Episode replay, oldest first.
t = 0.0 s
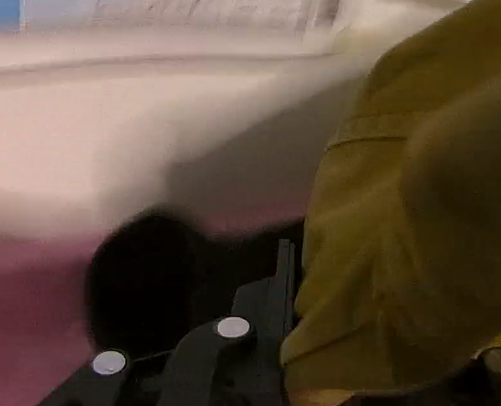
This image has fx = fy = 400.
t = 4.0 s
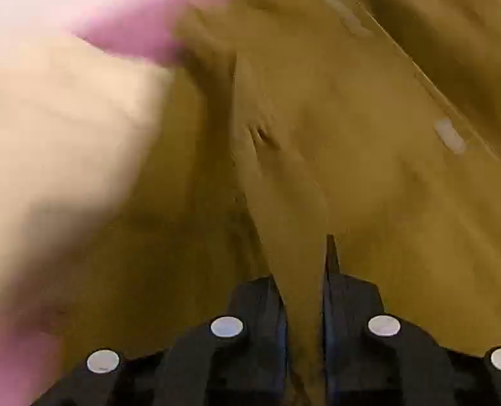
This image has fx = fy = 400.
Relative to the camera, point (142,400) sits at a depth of 75 mm.
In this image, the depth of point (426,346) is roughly 73 mm.
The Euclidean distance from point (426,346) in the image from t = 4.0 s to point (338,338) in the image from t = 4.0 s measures 20 mm.
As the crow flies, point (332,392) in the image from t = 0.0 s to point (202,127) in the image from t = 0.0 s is 163 mm.
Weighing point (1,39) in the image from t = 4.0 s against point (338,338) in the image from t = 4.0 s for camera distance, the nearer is point (338,338) in the image from t = 4.0 s.
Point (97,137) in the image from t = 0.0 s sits 188 mm from the camera.
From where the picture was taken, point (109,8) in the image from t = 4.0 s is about 371 mm away.
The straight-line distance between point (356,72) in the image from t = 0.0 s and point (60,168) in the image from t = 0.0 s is 175 mm.
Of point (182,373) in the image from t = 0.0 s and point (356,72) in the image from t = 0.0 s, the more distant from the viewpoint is point (356,72) in the image from t = 0.0 s.
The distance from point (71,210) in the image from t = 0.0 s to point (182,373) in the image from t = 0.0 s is 168 mm.
